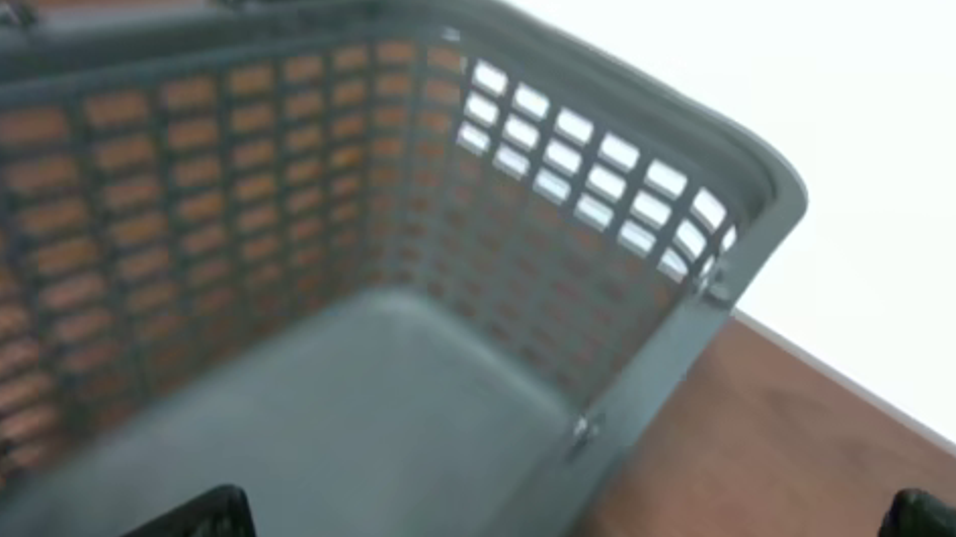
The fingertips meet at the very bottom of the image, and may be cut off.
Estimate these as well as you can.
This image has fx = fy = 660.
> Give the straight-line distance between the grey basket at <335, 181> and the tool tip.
416 millimetres
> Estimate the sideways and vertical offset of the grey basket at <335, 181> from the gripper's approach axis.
left by 160 millimetres, down by 62 millimetres
